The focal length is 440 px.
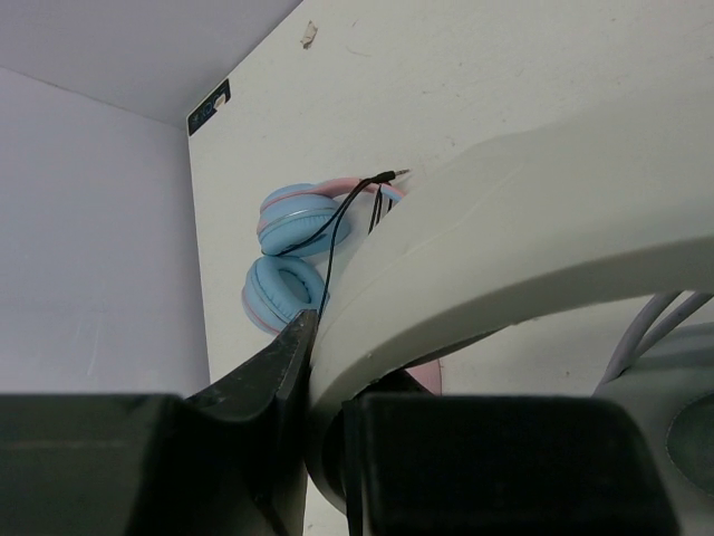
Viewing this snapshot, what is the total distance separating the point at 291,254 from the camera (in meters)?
0.423

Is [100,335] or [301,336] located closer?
[301,336]

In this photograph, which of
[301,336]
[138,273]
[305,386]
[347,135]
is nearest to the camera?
[305,386]

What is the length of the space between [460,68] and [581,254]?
1.161 ft

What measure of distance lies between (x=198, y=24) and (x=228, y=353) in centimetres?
39.9

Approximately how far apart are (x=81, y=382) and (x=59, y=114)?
34.0 centimetres

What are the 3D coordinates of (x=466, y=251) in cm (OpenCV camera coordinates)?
(1.8, -0.3, 6.7)

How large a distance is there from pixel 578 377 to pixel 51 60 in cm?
65.1

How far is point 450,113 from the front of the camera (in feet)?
1.198

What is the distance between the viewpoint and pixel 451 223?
0.238 feet

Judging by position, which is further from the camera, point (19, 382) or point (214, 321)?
point (214, 321)

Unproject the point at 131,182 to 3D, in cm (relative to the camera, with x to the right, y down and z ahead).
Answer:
(-29.9, -12.3, 59.9)

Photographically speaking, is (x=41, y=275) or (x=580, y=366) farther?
(x=41, y=275)

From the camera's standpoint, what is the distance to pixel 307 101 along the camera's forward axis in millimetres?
486

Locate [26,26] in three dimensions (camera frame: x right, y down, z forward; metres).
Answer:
(-0.354, -0.270, 0.477)

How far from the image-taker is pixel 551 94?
0.311m

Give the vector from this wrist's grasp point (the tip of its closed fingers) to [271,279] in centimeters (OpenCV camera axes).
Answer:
(-6.4, -1.0, 24.3)

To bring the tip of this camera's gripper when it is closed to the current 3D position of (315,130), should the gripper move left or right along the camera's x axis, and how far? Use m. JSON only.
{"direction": "left", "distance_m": 0.031}

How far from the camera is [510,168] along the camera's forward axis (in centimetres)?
7.0

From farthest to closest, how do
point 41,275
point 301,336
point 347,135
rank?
point 41,275, point 347,135, point 301,336

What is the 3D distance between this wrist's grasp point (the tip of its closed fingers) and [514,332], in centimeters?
21.1

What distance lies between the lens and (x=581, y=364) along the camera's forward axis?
0.285 meters

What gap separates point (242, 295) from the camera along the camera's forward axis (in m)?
0.413

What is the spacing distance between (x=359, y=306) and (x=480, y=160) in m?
0.034

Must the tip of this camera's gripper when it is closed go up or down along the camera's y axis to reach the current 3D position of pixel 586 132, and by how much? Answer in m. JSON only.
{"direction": "up", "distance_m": 0.038}

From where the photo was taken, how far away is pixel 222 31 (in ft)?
1.751

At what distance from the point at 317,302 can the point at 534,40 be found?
0.906 feet
